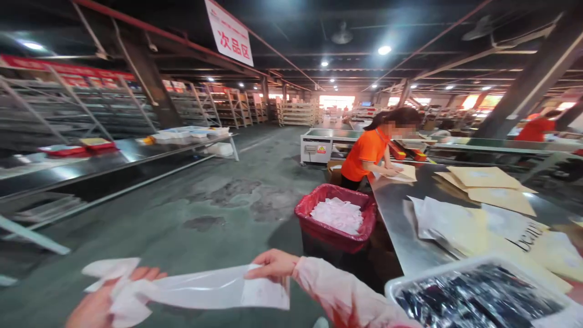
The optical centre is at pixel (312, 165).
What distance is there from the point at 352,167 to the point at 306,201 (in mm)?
534

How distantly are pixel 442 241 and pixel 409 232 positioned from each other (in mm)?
126

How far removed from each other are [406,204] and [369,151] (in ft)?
1.664

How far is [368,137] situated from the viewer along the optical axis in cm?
104.4

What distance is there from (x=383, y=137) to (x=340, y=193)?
0.642 metres

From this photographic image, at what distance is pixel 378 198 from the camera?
96.7cm

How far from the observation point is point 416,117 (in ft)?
2.863

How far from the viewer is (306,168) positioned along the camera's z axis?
2.790m

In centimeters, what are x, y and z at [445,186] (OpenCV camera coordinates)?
(112.8, 23.6, 123.1)

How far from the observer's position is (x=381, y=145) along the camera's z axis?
1.052 m

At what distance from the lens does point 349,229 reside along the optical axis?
0.912m

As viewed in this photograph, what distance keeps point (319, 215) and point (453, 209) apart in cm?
77.6

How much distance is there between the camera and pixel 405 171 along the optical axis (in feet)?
4.099

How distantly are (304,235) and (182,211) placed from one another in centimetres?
152.5

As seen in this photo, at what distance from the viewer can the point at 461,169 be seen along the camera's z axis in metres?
1.169

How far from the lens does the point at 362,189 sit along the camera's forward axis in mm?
1803

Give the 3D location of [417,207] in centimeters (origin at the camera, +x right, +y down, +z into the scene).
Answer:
(58.6, 31.0, 80.7)

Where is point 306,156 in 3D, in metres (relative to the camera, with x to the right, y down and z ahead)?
(-0.128, -0.208, 2.738)
